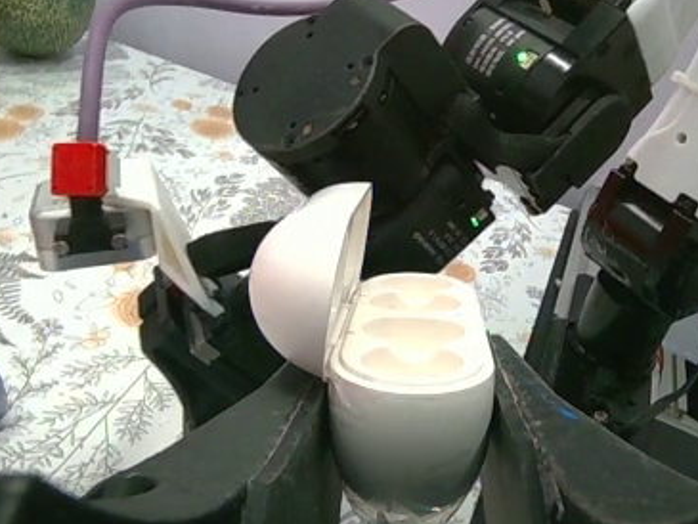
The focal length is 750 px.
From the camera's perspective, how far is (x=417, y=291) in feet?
0.413

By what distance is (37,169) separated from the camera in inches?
23.98

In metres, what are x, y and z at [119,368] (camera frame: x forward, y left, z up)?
(0.449, 0.132, -0.061)

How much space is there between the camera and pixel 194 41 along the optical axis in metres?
0.868

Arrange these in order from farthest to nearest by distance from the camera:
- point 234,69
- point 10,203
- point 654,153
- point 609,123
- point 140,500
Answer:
1. point 234,69
2. point 10,203
3. point 654,153
4. point 609,123
5. point 140,500

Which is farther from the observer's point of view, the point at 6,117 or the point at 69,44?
the point at 69,44

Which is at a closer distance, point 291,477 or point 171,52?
point 291,477

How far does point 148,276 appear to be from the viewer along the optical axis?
1.717 feet

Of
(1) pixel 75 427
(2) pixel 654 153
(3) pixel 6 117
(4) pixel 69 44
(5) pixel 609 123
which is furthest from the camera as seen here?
(4) pixel 69 44

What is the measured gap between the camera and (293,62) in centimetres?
25.5

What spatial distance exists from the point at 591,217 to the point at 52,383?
0.339 meters

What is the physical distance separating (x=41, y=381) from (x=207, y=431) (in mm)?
369

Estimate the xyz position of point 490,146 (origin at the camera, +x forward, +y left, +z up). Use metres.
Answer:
(0.280, -0.054, 0.044)

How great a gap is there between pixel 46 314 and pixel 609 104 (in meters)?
0.354

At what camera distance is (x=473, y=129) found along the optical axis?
0.896 ft

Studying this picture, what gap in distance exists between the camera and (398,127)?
25.2 cm

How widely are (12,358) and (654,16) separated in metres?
0.378

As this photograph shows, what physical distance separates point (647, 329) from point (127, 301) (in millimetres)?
346

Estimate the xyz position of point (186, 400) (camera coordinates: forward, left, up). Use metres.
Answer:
(0.307, 0.064, -0.055)

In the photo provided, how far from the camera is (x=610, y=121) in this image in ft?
0.940

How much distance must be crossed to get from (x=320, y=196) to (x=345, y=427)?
0.045m

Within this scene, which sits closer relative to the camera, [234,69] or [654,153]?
[654,153]

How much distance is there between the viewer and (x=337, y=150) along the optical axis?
24.0cm
